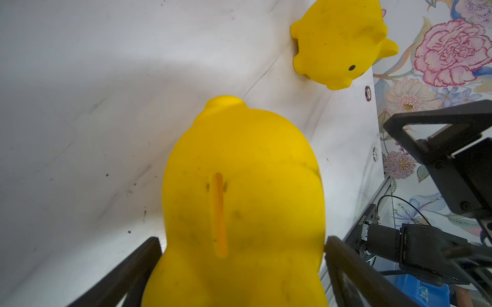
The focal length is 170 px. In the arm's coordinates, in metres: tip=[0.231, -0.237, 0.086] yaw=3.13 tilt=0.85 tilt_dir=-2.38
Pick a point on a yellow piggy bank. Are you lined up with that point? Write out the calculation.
Yellow piggy bank: pixel (340, 31)
Going straight down, the gripper lands at: (190, 216)
Error right in the image ~ 0.145 m
Error up in the image ~ 0.188 m
Image right, in the arm's axes = (cos(yaw), sin(yaw)) = (cos(3.13), sin(3.13)) = (-1.000, 0.012)
Image up, in the arm's axes = (-sin(yaw), cos(yaw)) = (-0.012, -1.000)
Move = error right * image right + error up * image up = 0.145 * (-1.000, 0.012) + 0.188 * (-0.012, -1.000) = (-0.147, -0.186) m
Target = tip + move = (0.231, -0.237) + (-0.147, -0.186) = (0.084, -0.423) m
Distance to move = sqrt((-0.147)**2 + (-0.186)**2) = 0.237 m
Lined up (within 0.02 m)? 0.237 >= 0.02, so no
